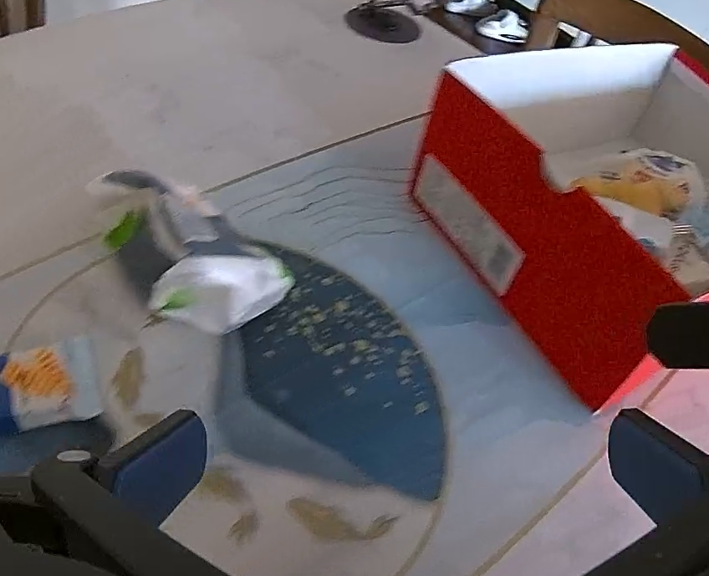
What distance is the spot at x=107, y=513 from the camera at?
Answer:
80 millimeters
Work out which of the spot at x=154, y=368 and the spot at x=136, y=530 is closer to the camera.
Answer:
the spot at x=136, y=530
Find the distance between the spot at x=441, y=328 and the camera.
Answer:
377 millimeters
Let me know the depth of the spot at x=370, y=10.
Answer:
632 millimeters
